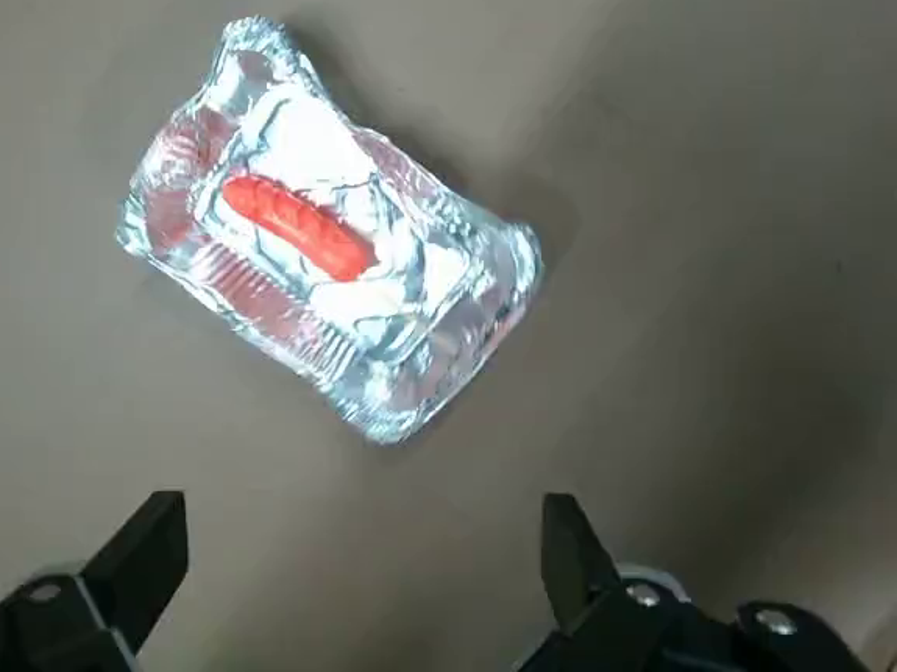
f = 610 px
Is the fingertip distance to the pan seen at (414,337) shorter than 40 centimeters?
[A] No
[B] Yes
B
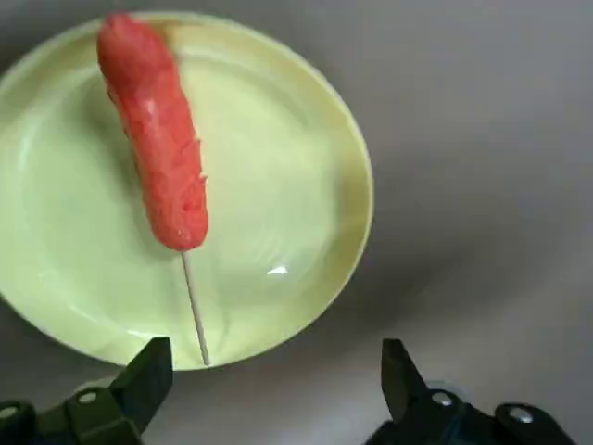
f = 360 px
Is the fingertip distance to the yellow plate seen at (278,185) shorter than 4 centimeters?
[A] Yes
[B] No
B
